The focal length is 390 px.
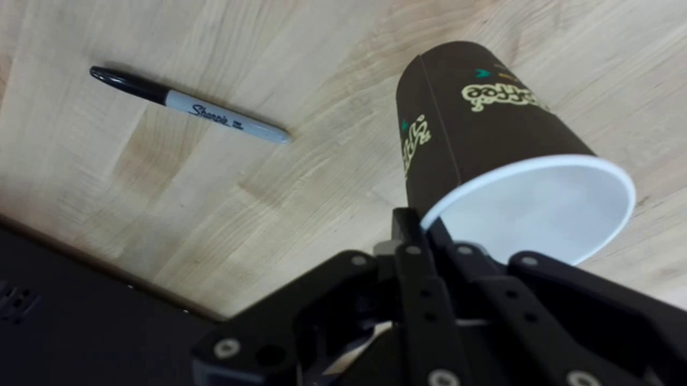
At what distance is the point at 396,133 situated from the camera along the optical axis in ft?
0.94

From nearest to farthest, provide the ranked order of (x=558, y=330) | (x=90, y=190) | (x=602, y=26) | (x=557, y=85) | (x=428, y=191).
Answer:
(x=558, y=330) → (x=428, y=191) → (x=602, y=26) → (x=557, y=85) → (x=90, y=190)

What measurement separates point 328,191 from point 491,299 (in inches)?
9.47

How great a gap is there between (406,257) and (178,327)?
0.40 meters

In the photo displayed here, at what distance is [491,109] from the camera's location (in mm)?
159

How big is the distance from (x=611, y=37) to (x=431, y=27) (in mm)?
105

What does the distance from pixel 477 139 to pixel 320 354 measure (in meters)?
0.10

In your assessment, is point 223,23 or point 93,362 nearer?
point 223,23

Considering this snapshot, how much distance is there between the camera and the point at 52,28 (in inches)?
10.05

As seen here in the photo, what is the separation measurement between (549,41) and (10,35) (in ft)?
1.13

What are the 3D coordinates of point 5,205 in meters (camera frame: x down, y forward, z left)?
(0.010, 0.380, 0.328)

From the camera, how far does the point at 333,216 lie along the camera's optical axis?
351 mm

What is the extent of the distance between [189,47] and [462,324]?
0.794 ft

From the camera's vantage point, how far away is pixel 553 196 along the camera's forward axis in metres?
0.18

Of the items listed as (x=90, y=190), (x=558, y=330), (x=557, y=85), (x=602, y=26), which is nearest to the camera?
(x=558, y=330)

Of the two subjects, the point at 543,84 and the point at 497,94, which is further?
the point at 543,84

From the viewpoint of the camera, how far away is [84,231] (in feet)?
1.30

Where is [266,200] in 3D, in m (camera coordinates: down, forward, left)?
(0.005, 0.343, 0.069)

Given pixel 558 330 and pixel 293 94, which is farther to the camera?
pixel 293 94

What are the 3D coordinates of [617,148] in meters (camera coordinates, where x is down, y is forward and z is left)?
(-0.033, 0.284, -0.195)

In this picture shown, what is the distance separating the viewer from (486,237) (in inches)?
8.19

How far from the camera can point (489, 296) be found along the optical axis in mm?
98

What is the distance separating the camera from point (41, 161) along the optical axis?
33.6 centimetres
